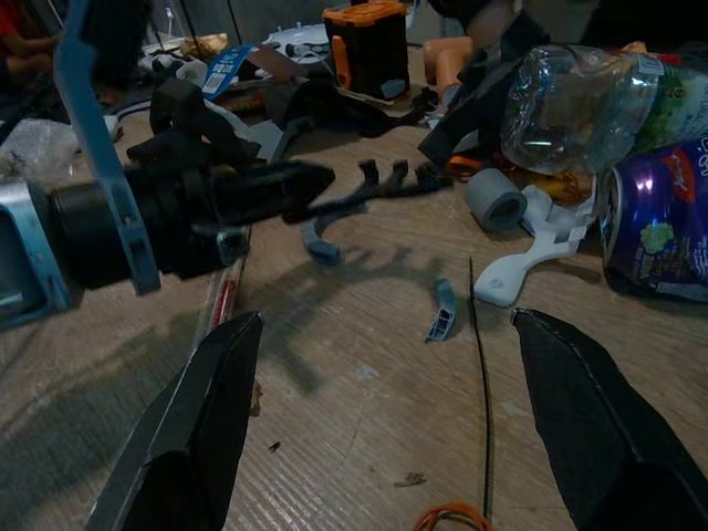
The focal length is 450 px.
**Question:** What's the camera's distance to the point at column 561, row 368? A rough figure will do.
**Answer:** About 9 cm.

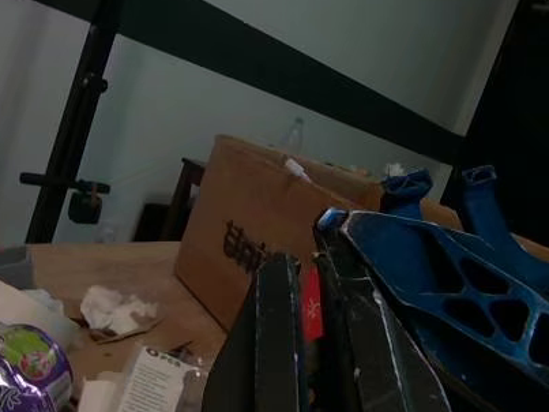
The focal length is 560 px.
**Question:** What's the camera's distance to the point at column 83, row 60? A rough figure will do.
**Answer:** About 113 cm.

